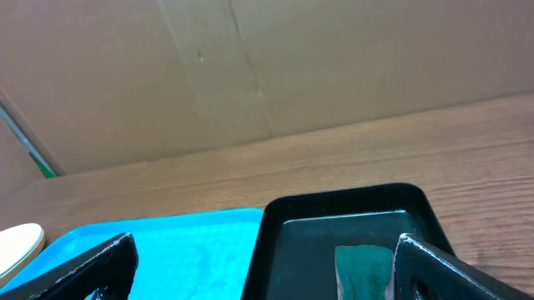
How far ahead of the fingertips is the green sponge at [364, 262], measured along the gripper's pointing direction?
11.4 cm.

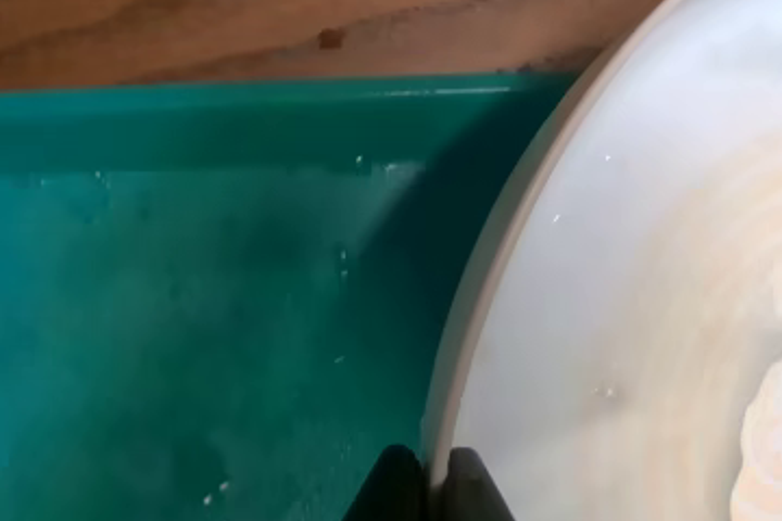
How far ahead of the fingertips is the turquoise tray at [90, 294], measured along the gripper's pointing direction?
6.4 cm.

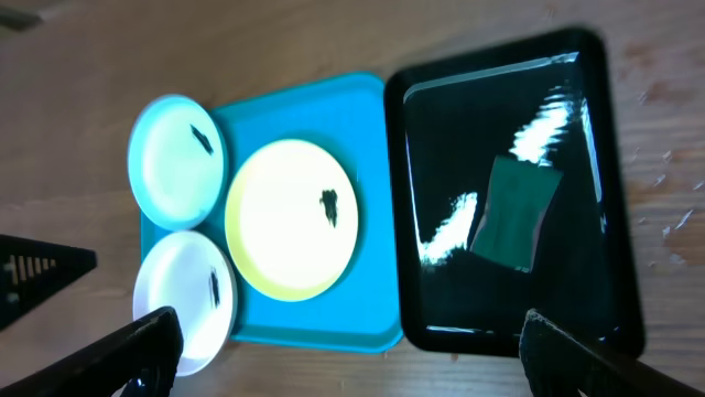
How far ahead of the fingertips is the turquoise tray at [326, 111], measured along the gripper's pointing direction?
36.0 cm.

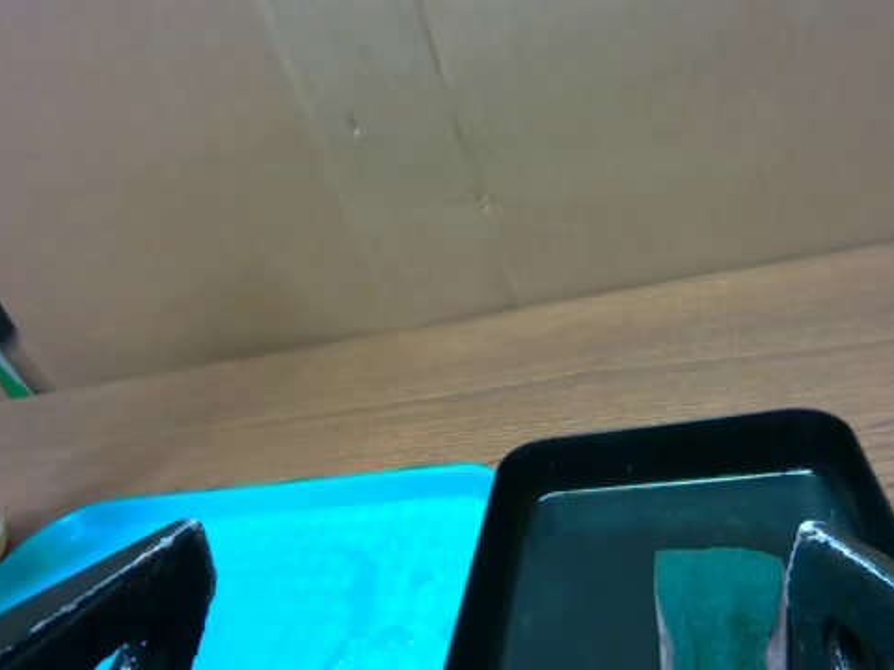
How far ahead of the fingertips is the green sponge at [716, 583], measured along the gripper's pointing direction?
11.6 cm.

